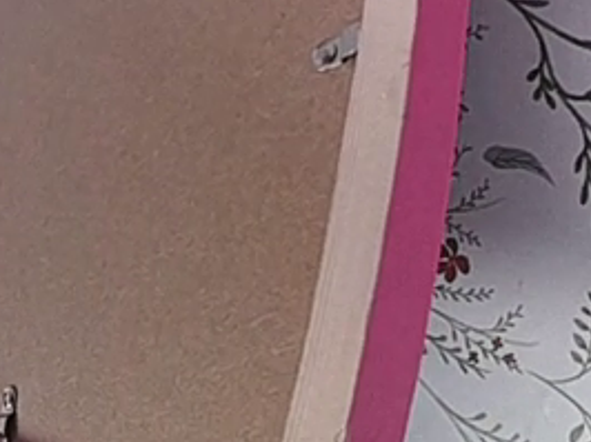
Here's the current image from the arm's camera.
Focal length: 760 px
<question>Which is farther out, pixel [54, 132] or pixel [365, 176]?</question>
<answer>pixel [54, 132]</answer>
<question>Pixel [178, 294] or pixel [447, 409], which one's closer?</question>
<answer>pixel [178, 294]</answer>
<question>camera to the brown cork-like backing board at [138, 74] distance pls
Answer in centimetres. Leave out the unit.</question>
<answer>23.0</answer>
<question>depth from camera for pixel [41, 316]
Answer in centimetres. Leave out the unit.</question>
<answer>23.0</answer>
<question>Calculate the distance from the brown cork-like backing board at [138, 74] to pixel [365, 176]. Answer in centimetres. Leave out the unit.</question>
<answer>11.5</answer>
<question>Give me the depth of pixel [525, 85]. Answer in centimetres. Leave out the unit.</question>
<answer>22.1</answer>
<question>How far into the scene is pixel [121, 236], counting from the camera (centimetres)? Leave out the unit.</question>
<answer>21.2</answer>
